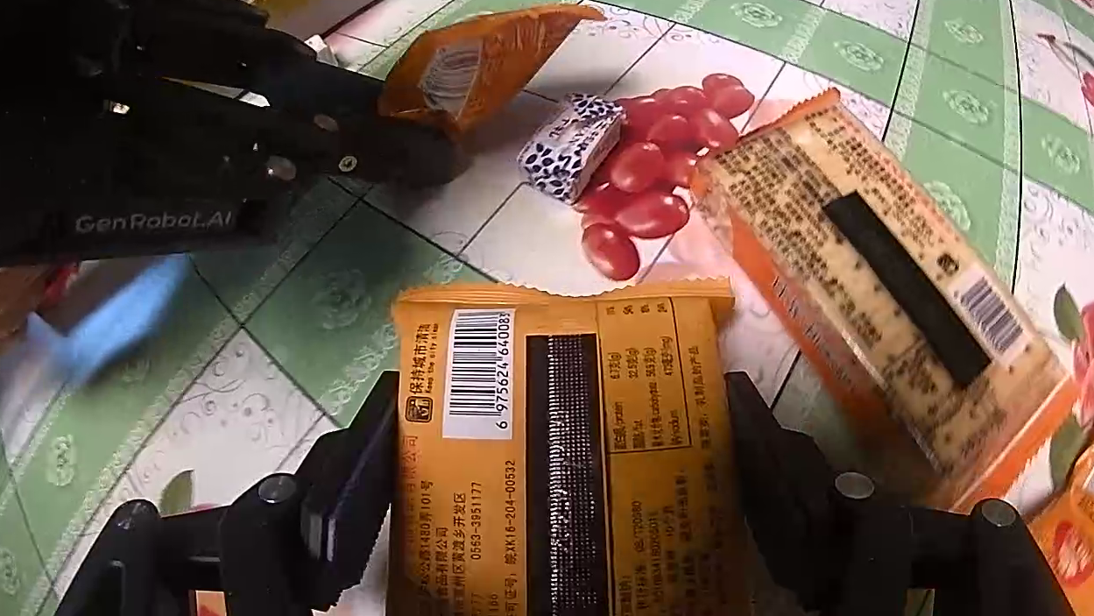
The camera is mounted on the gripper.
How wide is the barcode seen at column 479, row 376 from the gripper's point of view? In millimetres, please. About 14mm.
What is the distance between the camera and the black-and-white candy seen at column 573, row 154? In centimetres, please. About 15.4cm.
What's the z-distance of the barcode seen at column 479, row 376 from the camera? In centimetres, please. About 10.7cm.
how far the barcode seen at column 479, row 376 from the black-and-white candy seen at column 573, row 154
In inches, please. About 2.9in.
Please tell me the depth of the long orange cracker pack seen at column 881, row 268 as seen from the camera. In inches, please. About 4.5in.
